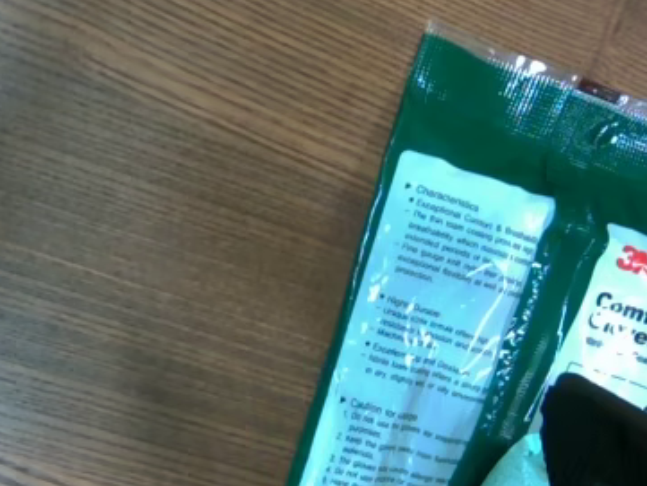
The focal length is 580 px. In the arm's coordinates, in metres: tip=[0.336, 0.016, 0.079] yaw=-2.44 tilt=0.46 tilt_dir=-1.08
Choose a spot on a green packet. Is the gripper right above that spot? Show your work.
Green packet: pixel (558, 255)
Spot straight below the gripper: (214, 308)
Error right in the picture ≈ 0.108 m
Error up in the picture ≈ 0.018 m
Picture right, in the arm's axes = (cos(yaw), sin(yaw)) = (cos(-2.44), sin(-2.44)) = (-0.764, -0.645)
Picture up, in the arm's axes = (-sin(yaw), cos(yaw)) = (0.645, -0.764)
Move = error right · picture right + error up · picture up = 0.108 · (-0.764, -0.645) + 0.018 · (0.645, -0.764) = (-0.071, -0.083) m
Target = tip + move = (0.336, 0.016) + (-0.071, -0.083) = (0.265, -0.067) m
Distance to move = √((-0.071)² + (-0.083)²) = 0.109 m
Lined up (within 0.02 m)? 0.109 ≥ 0.02, so no
